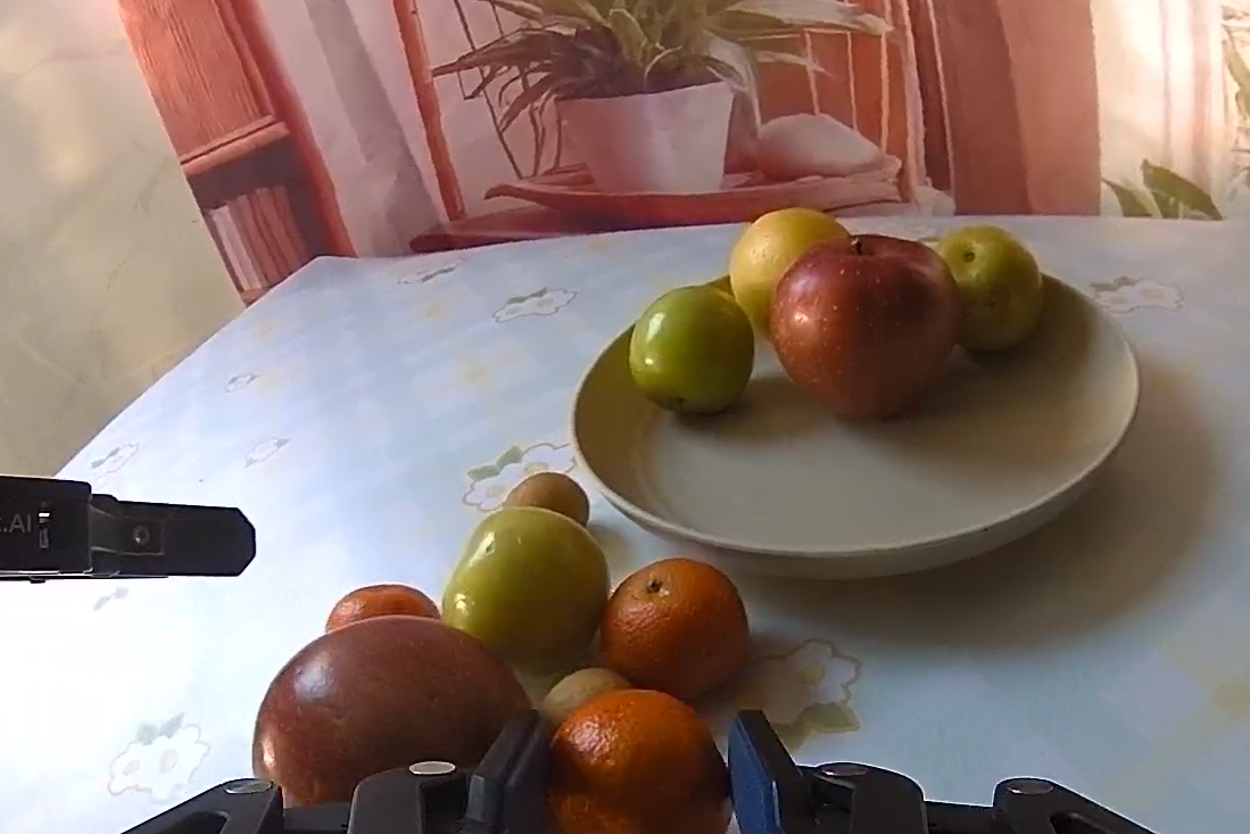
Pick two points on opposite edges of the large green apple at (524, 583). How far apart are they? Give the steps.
True span ≈ 4.0 cm
Endpoints: (466, 550), (597, 625)
Apparent span = √((597 - 466)² + (625 - 550)²) = 151 px
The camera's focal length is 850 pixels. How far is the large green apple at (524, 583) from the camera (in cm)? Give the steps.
Distance from the camera = focal length · true span / apparent span = 850 · 4.0 / 151 = 22.5 cm
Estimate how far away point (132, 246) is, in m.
0.898
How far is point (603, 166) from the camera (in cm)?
62.0
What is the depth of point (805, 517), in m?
0.258
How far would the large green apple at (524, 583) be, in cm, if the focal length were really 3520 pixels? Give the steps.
Distance from the camera = focal length · true span / apparent span = 3520 · 4.0 / 151 = 93.2 cm
